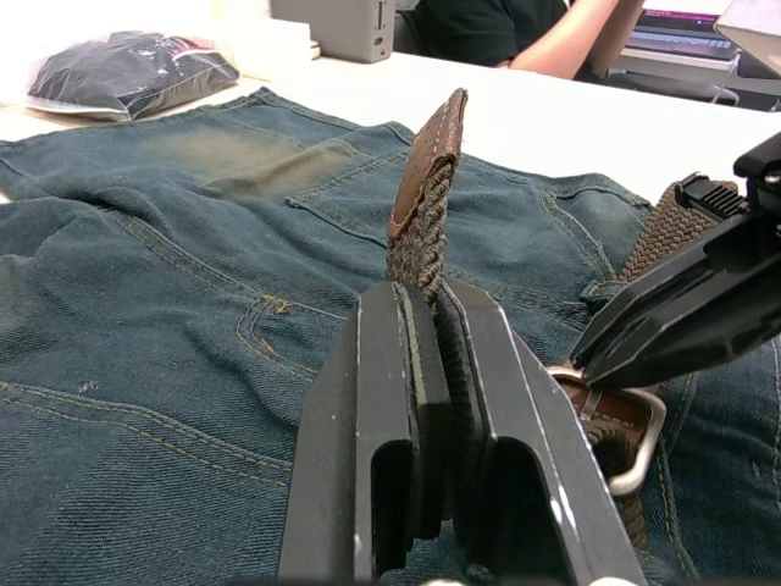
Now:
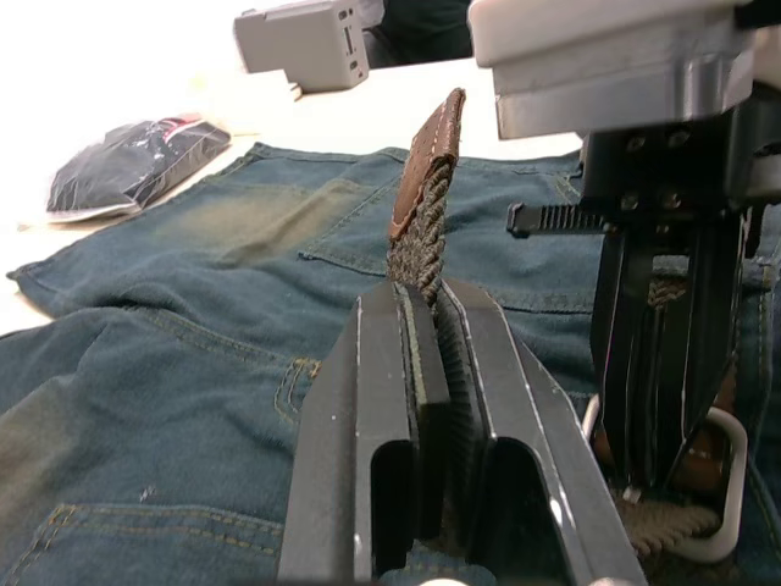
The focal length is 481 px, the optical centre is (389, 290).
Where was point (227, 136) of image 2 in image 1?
[236, 73]
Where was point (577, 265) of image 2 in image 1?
[551, 271]
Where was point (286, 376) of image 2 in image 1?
[251, 307]
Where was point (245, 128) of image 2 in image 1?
[256, 72]
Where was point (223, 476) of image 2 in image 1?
[170, 386]
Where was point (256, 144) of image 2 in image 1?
[262, 89]
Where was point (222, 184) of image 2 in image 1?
[219, 118]
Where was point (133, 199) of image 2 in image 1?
[126, 107]
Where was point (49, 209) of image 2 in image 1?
[31, 93]
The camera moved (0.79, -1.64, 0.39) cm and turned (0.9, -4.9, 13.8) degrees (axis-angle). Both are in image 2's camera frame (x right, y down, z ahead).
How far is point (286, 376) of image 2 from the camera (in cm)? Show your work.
Match in image 1: (251, 307)
Lens distortion: small
Without the rotation = (251, 307) rotated by (-0.9, 4.9, -13.8) degrees = (303, 341)
Disparity in y = 341 - 376 = -35 px
Pixels from centre = 341 - 290 = 51 px
Depth = (focal length × move down - pixels from centre × move ahead) / disparity = (481 × (-1.64) - 51 × 0.39) / (-35) = (-788.84 - 19.89) / (-35) = -808.73 / (-35) = 23.1 cm
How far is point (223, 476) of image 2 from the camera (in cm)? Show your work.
Match in image 1: (170, 386)
Lens distortion: small
Without the rotation = (170, 386) rotated by (-0.9, 4.9, -13.8) degrees = (246, 434)
Disparity in y = 434 - 476 = -42 px
Pixels from centre = 434 - 290 = 144 px
Depth = (focal length × move down - pixels from centre × move ahead) / disparity = (481 × (-1.64) - 144 × 0.39) / (-42) = (-788.84 - 56.16) / (-42) = -845 / (-42) = 20.1 cm
